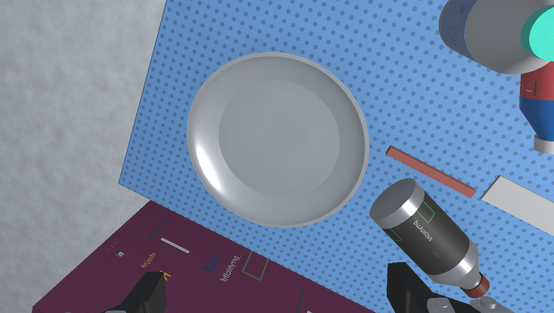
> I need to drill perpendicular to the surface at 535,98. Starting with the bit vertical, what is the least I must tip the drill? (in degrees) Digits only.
55
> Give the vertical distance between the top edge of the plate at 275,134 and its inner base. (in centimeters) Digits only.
2
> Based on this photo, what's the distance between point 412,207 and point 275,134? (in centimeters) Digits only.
18
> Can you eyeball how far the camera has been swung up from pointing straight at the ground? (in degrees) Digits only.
25
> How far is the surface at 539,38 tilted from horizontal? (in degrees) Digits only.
0
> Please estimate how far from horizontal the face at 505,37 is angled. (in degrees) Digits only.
63
